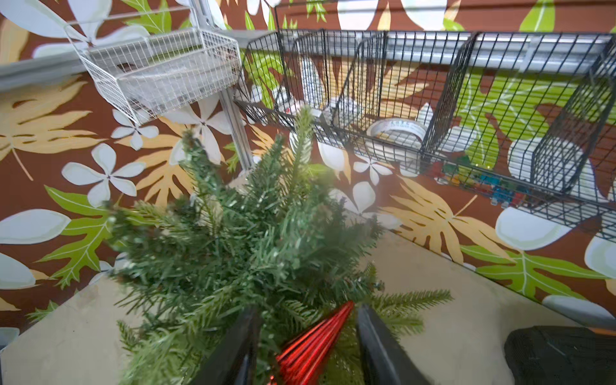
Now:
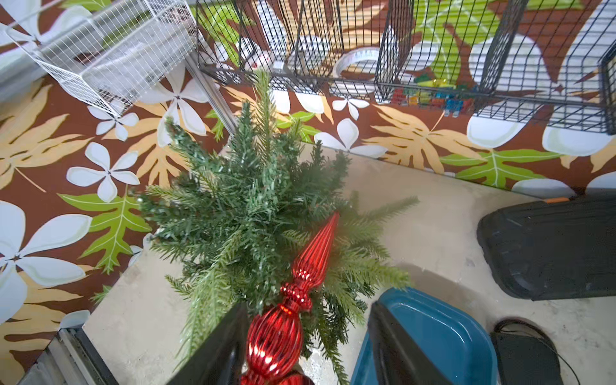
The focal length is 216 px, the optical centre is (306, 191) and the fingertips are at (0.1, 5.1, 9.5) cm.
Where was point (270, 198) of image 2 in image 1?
[290, 259]
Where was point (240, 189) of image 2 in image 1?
[248, 235]
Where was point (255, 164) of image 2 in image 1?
[274, 207]
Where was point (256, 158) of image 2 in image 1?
[276, 201]
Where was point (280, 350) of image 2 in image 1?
out of view
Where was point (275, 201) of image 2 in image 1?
[294, 265]
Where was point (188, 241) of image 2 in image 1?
[161, 287]
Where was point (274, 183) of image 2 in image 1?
[301, 240]
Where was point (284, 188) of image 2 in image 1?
[311, 249]
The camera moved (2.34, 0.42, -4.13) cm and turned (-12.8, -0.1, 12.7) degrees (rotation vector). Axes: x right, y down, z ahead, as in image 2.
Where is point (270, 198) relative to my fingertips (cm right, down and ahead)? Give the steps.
In image 1: (290, 259)
Lens distortion: small
Corrected for the turn = (290, 259) rotated by (12.8, 0.1, -12.7) degrees = (301, 211)
Shift in x = 301 - 270 = 31 px
Pixels from centre = 301 - 306 = -5 px
Depth = (focal length * move right - pixels from centre * move ahead) / shift = (216 * 2.34 - (-5) * (-4.13)) / 31 = (505.44 - 20.65) / 31 = 484.79 / 31 = 15.6 cm
Right of the camera = (x - centre x) * depth / focal length = (270 - 306) * 15.6 / 216 = -2.6 cm
Down from the camera = (y - centre y) * depth / focal length = (198 - 191) * 15.6 / 216 = 0.5 cm
Offset = (right, down, depth) - fingertips = (-2.6, 0.5, 15.6) - (0.1, 5.1, 9.5) = (-2.7, -4.6, 6.1) cm
Between the fingers? no
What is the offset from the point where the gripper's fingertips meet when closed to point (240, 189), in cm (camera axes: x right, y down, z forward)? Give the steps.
In image 1: (248, 235)
Lens distortion: small
Corrected for the turn = (248, 235) rotated by (12.8, 0.1, -12.7) degrees = (255, 198)
Shift in x = 255 - 240 = 15 px
Pixels from centre = 255 - 306 = -51 px
Depth = (focal length * move right - pixels from centre * move ahead) / shift = (216 * 2.34 - (-51) * (-4.13)) / 15 = (505.44 - 210.63) / 15 = 294.81 / 15 = 19.7 cm
Right of the camera = (x - centre x) * depth / focal length = (240 - 306) * 19.7 / 216 = -6.0 cm
Down from the camera = (y - centre y) * depth / focal length = (189 - 191) * 19.7 / 216 = -0.2 cm
Offset = (right, down, depth) - fingertips = (-6.0, -0.2, 19.7) - (0.1, 5.1, 9.5) = (-6.1, -5.3, 10.2) cm
Between the fingers? no
